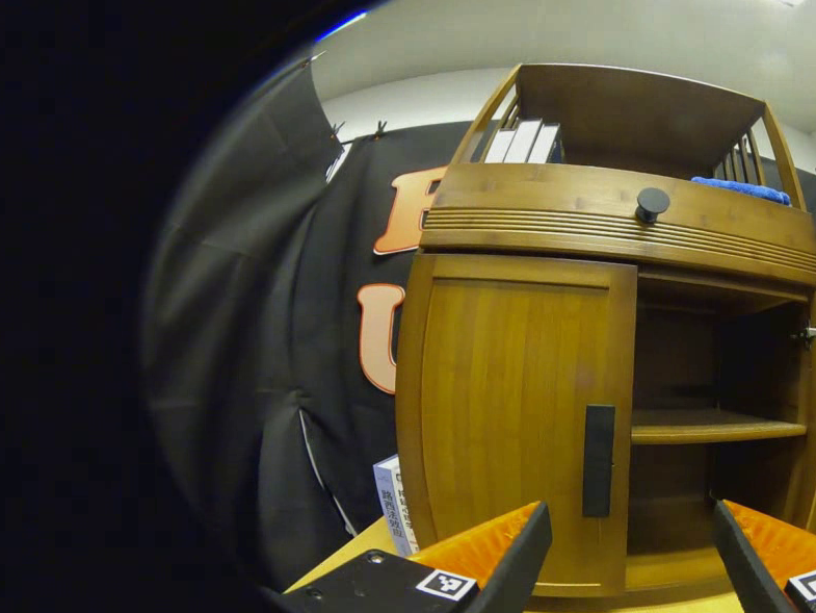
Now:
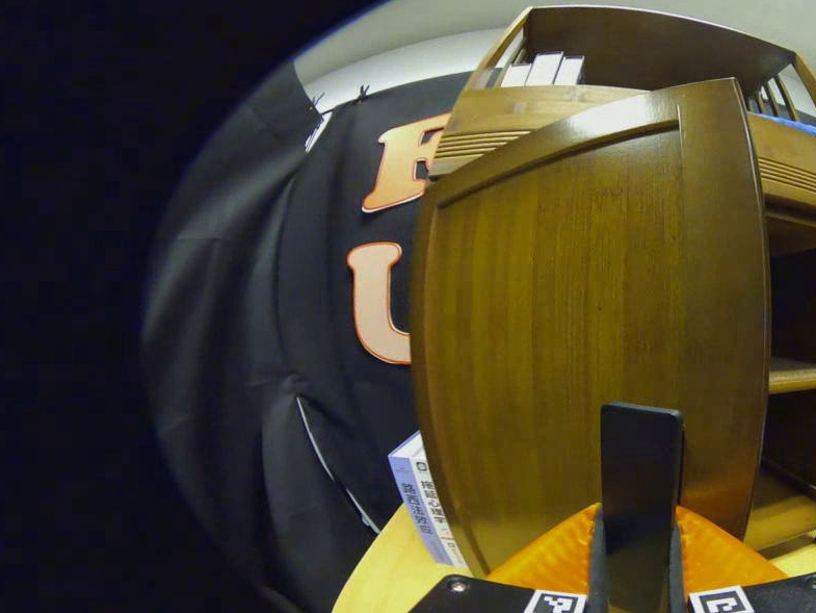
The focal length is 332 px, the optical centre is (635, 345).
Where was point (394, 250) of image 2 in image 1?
[398, 293]
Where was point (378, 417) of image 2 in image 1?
[370, 439]
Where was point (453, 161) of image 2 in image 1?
[436, 234]
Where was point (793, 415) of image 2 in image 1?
[742, 466]
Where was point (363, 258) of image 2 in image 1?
[371, 296]
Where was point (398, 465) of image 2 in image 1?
[381, 474]
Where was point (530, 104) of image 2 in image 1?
[500, 182]
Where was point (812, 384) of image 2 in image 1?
[738, 436]
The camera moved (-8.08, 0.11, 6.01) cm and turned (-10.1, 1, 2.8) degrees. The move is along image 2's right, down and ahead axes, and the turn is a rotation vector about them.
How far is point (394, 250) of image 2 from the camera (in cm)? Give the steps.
In image 1: (398, 293)
Lens distortion: too large to triangulate
Depth ≈ 56.3 cm
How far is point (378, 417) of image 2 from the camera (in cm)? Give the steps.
In image 1: (370, 439)
Lens distortion: too large to triangulate
Depth ≈ 63.4 cm
